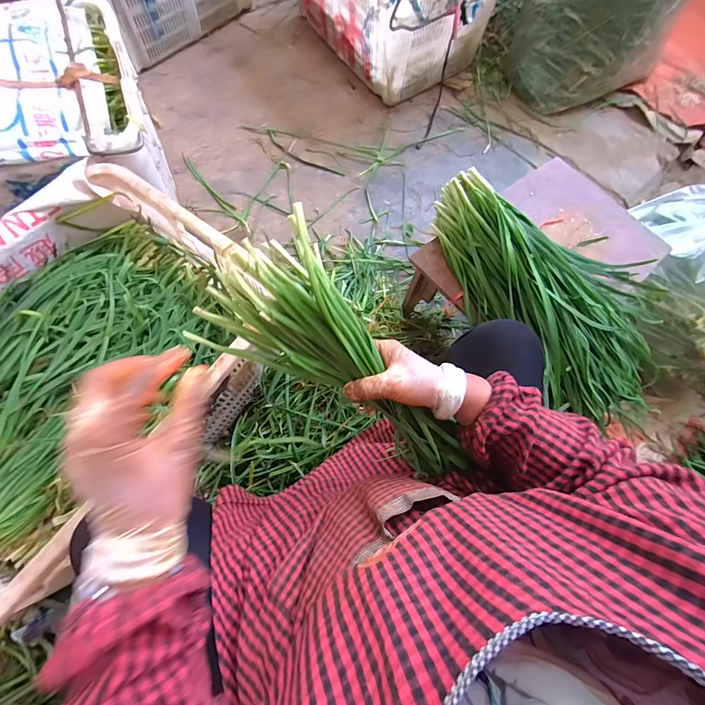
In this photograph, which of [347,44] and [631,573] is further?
[347,44]

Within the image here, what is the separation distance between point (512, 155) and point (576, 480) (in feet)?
3.841

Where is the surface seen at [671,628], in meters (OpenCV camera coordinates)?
(0.154, 0.133, 0.169)

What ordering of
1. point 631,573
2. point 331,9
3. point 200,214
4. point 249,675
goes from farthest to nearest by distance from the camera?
point 331,9 > point 200,214 > point 249,675 > point 631,573

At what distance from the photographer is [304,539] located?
0.421 meters

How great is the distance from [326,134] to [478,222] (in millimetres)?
828

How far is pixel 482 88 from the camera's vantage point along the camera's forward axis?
1.226 meters

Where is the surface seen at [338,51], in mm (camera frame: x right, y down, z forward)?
(-50, -1064, 1234)

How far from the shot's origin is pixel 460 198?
60.2 centimetres

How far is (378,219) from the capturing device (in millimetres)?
1076

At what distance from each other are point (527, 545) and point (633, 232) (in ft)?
2.550

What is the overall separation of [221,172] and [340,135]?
412mm

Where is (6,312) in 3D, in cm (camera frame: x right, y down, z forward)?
(-65.2, -7.5, 65.8)

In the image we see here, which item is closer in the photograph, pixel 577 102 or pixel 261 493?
pixel 261 493

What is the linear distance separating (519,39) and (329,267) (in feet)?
3.294

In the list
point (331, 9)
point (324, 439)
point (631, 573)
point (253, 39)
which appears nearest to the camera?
point (631, 573)

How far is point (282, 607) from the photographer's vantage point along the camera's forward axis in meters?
0.366

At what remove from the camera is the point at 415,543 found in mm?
274

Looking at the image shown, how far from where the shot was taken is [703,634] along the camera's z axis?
166mm

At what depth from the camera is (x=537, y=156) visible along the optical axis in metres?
1.142

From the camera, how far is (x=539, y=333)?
23.50 inches

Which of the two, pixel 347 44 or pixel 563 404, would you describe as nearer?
pixel 563 404

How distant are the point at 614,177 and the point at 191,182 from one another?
139.3 centimetres
